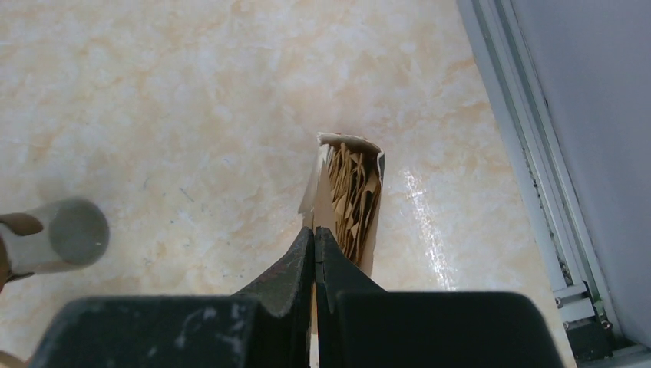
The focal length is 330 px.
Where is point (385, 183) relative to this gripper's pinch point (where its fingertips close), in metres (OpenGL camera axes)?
(0.073, 0.024, -0.235)

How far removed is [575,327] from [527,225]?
143 mm

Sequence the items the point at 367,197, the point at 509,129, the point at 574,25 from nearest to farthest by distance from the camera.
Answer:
the point at 367,197, the point at 574,25, the point at 509,129

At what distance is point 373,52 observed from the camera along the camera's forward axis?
1.252ft

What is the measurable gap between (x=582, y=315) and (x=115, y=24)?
66.7 centimetres

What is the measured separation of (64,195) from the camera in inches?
16.65

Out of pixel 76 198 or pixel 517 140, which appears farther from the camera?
pixel 76 198

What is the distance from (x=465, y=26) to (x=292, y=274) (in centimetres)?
38.7

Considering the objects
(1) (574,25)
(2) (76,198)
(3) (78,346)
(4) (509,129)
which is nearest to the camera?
(3) (78,346)

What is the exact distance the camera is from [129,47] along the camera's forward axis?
1.341 feet

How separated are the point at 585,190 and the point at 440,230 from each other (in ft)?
0.626

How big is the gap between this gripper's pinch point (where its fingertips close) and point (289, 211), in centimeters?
25.0

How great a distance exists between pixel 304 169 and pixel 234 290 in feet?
0.560

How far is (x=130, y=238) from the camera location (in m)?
0.416

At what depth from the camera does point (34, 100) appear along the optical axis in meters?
0.423

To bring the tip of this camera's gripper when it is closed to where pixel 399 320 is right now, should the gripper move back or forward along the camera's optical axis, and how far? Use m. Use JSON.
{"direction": "back", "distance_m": 0.117}

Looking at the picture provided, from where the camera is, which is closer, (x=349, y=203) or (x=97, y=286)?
(x=349, y=203)

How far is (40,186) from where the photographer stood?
0.425 metres

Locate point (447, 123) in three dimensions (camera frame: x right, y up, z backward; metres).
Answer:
(0.139, 0.072, -0.376)

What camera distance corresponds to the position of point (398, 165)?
1.255ft

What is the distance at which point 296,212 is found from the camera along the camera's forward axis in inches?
15.57

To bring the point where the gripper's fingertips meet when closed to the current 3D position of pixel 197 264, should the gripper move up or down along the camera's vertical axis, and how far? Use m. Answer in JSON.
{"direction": "down", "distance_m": 0.077}

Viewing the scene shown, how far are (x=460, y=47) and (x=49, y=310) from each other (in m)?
0.608

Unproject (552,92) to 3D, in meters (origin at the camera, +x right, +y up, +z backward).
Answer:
(0.269, 0.112, -0.391)

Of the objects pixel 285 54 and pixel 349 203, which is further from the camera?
pixel 285 54

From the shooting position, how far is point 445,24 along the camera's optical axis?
1.225 ft

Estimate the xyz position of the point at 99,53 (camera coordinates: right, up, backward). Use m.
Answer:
(-0.285, 0.168, -0.413)
